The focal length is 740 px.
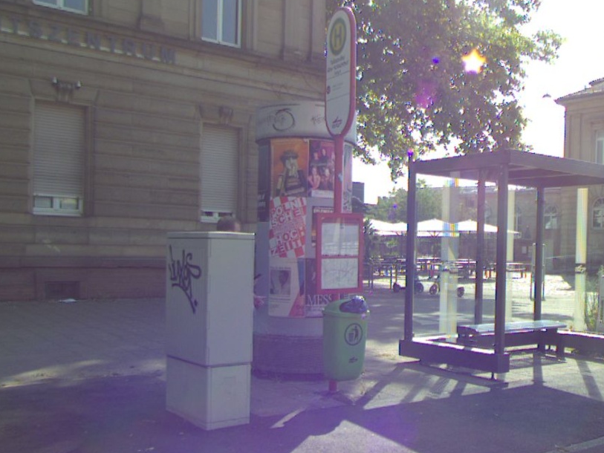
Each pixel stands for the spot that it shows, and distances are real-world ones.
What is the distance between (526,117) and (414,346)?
699 inches

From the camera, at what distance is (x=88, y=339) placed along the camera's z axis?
9.86 m

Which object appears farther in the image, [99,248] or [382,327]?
[99,248]

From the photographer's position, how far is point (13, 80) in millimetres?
14246

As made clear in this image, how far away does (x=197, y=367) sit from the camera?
5.77 meters

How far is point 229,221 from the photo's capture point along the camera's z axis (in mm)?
6530

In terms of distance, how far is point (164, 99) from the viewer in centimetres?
1589

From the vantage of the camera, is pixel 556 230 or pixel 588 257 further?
pixel 556 230

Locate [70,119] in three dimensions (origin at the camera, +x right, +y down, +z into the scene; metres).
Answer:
(-4.50, -2.00, 15.13)

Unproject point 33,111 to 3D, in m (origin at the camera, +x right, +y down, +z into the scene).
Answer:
(-5.04, -2.09, 14.68)

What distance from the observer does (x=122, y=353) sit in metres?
8.95

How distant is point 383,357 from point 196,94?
906 cm

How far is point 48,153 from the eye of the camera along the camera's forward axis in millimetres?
14891

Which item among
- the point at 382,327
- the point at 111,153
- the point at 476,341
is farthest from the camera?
the point at 111,153

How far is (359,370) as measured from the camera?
7219 millimetres

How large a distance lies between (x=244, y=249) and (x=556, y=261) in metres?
42.1

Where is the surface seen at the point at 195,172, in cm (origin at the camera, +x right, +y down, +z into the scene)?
(-226, -111, 1628)

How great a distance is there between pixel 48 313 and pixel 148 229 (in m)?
3.68

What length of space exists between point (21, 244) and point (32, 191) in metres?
1.05

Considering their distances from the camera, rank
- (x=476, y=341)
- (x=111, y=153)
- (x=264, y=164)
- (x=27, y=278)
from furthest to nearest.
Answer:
(x=111, y=153), (x=27, y=278), (x=476, y=341), (x=264, y=164)

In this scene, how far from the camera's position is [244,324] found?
18.9 ft

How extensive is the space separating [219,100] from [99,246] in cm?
403
